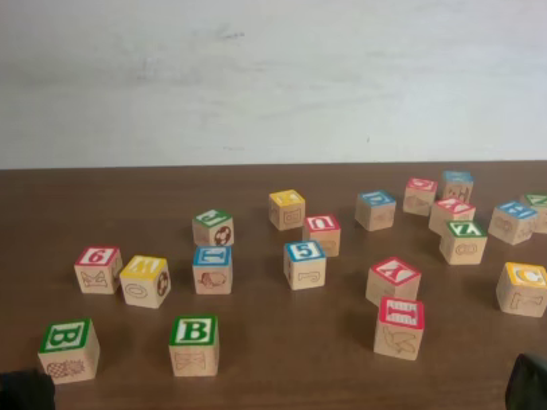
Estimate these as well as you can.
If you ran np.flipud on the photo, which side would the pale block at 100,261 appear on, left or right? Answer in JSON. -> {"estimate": "left"}
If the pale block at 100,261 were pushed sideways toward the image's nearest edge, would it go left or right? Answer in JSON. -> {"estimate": "left"}
